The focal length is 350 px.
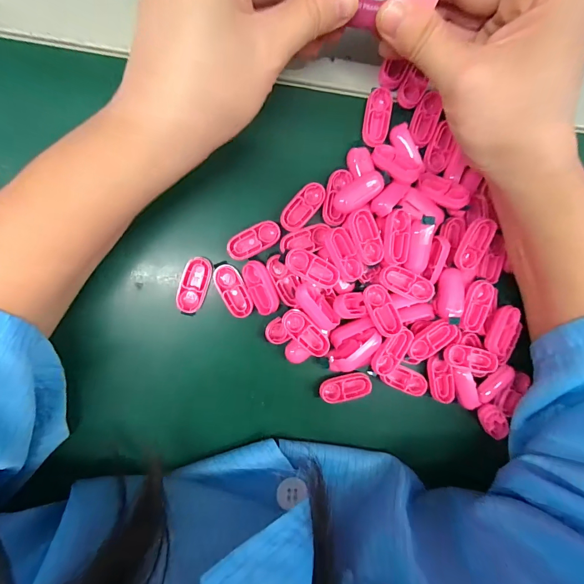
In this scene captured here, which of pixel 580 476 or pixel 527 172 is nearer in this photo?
pixel 527 172

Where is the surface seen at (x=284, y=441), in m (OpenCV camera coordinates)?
(-0.005, 0.099, 0.228)

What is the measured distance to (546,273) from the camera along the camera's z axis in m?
0.20

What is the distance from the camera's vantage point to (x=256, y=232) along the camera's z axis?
211 millimetres

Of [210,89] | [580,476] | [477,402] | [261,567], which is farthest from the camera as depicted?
[477,402]

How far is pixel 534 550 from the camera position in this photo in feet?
0.56

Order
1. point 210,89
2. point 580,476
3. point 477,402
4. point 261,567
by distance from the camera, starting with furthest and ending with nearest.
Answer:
1. point 477,402
2. point 580,476
3. point 261,567
4. point 210,89

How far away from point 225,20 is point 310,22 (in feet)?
0.14

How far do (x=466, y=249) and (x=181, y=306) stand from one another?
0.18 m

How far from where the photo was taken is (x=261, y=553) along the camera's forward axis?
165 millimetres

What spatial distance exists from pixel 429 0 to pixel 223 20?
0.313ft

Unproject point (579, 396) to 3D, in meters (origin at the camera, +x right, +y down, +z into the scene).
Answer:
(0.167, 0.061, 0.201)

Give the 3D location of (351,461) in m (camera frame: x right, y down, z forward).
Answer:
(0.040, 0.114, 0.235)

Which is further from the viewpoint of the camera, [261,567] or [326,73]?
[326,73]

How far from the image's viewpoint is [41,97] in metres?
0.24

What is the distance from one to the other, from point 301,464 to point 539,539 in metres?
0.13

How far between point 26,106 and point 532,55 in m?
0.29

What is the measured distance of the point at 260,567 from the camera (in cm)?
16.2

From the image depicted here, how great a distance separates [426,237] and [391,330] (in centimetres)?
6.0

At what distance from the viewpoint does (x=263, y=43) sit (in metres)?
0.14

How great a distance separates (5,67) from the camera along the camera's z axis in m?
0.21

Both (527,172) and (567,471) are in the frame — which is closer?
(527,172)

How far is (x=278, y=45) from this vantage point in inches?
5.73
